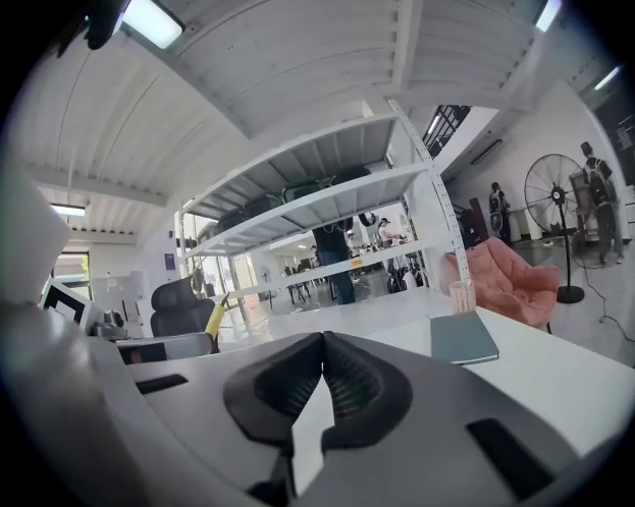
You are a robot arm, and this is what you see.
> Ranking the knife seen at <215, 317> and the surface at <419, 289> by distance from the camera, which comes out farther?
the surface at <419, 289>
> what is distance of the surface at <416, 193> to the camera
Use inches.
~40.7 in
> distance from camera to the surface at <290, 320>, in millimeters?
~1328 mm
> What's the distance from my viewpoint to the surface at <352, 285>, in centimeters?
~149.6 cm
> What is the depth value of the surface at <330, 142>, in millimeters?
~987 mm
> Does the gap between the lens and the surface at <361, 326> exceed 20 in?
yes
